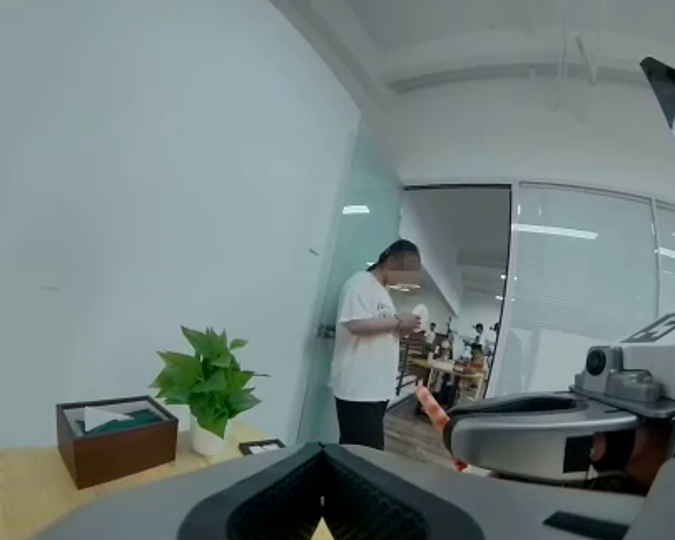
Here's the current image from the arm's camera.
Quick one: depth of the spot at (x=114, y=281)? 0.57 metres
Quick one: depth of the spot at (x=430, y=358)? 3.27 metres
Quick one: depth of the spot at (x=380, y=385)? 1.15 metres
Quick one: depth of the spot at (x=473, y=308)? 3.42 metres
